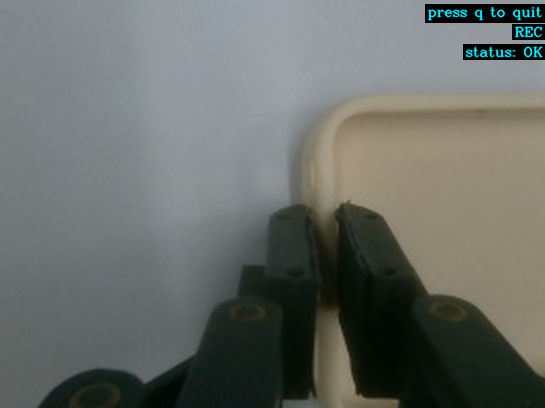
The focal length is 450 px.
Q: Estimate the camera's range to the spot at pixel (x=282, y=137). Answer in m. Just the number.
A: 0.106
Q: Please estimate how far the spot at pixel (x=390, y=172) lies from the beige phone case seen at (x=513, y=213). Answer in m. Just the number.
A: 0.035
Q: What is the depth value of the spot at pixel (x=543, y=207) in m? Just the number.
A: 0.111
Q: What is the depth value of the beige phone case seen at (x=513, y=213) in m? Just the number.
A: 0.107
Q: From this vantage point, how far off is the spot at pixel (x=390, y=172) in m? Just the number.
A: 0.098
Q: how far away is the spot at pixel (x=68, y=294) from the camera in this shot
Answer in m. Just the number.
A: 0.096
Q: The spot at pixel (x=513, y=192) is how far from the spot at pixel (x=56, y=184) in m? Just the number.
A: 0.105
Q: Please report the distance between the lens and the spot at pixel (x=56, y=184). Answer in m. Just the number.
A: 0.095
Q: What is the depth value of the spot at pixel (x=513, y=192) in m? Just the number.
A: 0.107
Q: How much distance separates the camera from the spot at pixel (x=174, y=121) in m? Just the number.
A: 0.100
